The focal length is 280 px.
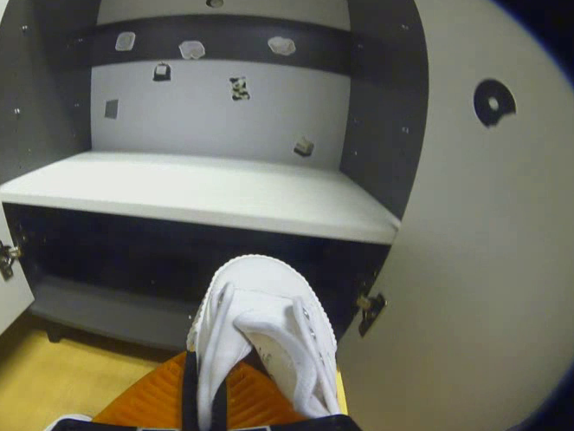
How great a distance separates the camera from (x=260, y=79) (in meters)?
0.441

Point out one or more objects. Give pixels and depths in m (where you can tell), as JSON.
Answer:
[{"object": "shoe cabinet", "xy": [198, 194], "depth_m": 0.268}, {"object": "white canvas shoe", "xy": [263, 320]}]

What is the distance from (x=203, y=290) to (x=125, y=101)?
1.383 feet

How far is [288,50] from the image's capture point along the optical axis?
1.387 ft

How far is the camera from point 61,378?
0.255 meters

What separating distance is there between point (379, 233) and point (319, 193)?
0.107m

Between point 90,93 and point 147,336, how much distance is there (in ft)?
1.696

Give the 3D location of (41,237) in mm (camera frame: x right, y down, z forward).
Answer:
(-368, 33, 295)

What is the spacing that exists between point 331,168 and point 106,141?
0.447m

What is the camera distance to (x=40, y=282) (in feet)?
0.962

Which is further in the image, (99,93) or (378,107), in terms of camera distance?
(99,93)

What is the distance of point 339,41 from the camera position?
421mm

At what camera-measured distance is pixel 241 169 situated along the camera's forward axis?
15.95 inches

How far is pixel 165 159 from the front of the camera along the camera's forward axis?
1.370ft

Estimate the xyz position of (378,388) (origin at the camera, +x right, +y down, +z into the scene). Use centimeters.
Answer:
(11.0, 18.5, 21.7)

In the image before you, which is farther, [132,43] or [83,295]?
[132,43]

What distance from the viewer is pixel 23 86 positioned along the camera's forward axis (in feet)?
0.657

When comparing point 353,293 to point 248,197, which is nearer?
point 248,197
